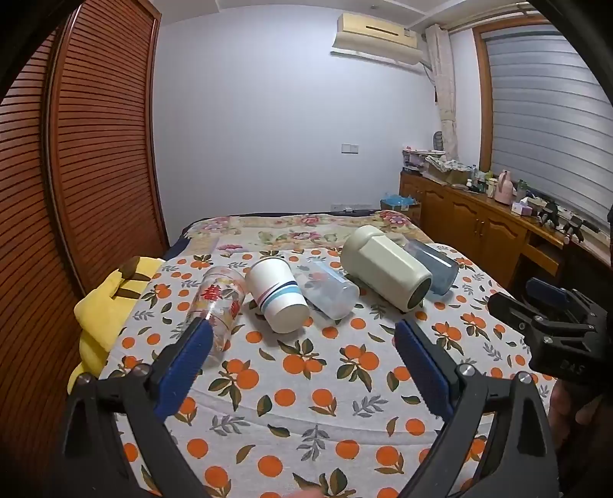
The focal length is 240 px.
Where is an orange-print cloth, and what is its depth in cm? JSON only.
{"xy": [322, 403], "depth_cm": 19.7}
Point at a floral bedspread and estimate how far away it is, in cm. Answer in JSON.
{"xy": [235, 234], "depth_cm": 121.0}
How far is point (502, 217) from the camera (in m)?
1.08
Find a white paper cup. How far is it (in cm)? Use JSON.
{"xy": [271, 282], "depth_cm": 28.6}
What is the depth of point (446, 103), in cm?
162.2
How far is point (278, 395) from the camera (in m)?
0.20
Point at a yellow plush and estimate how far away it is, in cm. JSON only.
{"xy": [118, 298], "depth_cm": 44.8}
